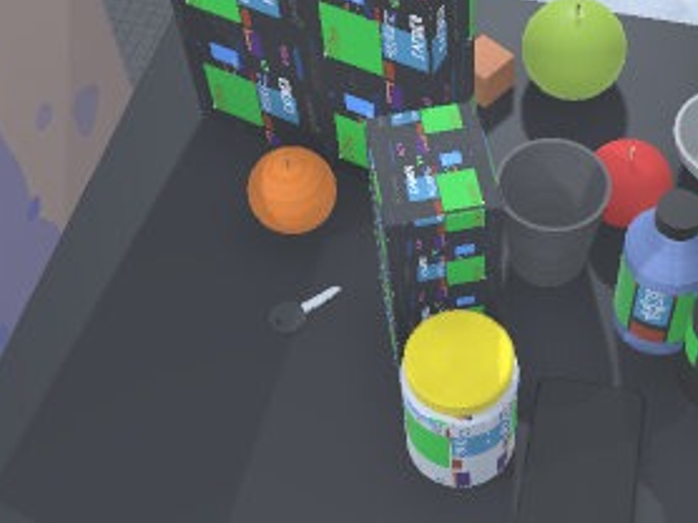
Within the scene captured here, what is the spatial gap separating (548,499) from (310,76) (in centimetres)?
32.7

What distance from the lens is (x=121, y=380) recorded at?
843mm

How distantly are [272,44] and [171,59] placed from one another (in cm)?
18.8

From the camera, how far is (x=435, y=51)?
761mm

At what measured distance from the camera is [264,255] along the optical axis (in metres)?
0.889

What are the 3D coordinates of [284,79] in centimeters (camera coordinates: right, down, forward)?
(-4.5, -12.9, 86.6)

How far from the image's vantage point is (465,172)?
2.188 ft

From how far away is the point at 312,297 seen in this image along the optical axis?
2.840ft

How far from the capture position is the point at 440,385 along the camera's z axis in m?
0.693

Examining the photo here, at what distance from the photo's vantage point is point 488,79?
3.025 ft

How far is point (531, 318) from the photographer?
2.760 feet

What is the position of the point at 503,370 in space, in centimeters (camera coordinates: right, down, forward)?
(8.8, 6.2, 69.5)

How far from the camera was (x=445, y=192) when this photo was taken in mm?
660

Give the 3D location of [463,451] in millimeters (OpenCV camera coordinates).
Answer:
(68, 113, 728)
